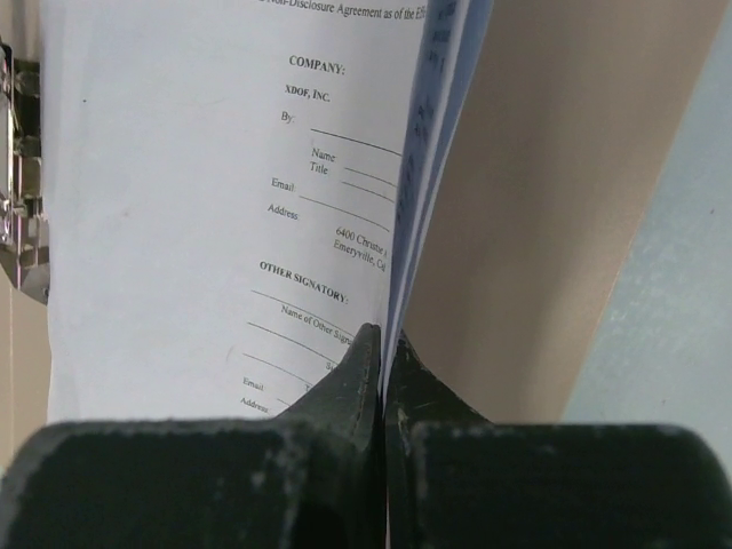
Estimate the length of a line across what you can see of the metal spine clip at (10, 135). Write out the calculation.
Real size: about 9.5 cm
Edges: (5, 44), (20, 289)
Size in pixels = sqrt((20 - 5)^2 + (289 - 44)^2) = 245 px
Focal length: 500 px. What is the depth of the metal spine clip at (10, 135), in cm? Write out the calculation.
Depth = focal length * real size / size in pixels = 500 * 9.5 / 245 = 19.4 cm
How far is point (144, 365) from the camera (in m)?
0.21
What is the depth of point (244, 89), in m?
0.17
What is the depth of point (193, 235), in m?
0.18
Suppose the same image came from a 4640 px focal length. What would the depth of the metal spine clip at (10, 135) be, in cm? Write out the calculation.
Depth = focal length * real size / size in pixels = 4640 * 9.5 / 245 = 179.9 cm
